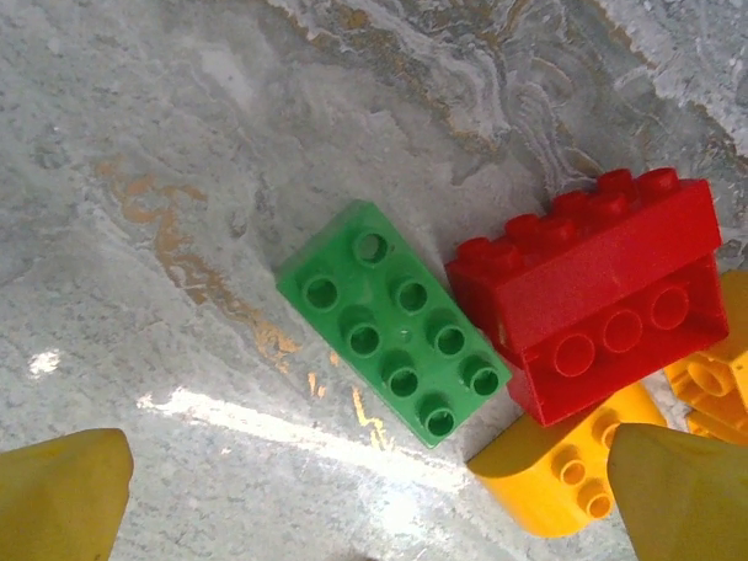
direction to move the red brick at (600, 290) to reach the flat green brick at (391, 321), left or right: left
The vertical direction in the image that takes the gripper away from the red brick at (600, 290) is down.
